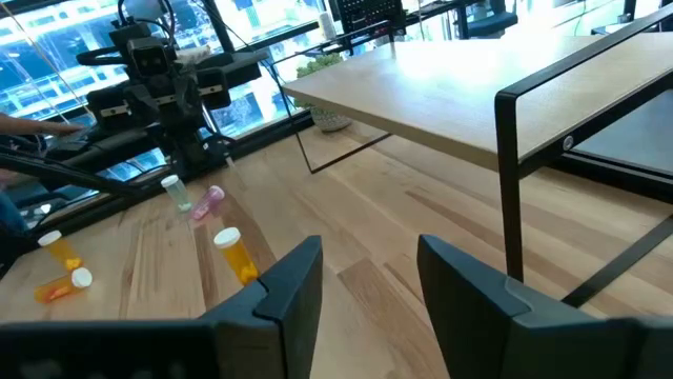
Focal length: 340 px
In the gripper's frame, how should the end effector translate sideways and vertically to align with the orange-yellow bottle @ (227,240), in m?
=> Left 0.128 m, down 0.113 m
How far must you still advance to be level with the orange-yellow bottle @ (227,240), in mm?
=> 207 mm
